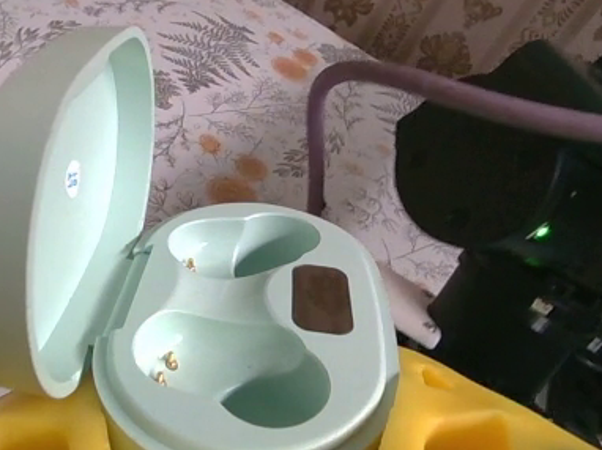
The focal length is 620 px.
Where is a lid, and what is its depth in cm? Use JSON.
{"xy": [81, 183], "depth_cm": 9.6}
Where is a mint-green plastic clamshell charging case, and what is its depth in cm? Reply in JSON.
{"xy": [232, 332], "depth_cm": 8.1}
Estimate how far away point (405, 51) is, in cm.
77.0
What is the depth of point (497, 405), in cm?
7.1
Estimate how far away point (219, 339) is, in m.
0.082
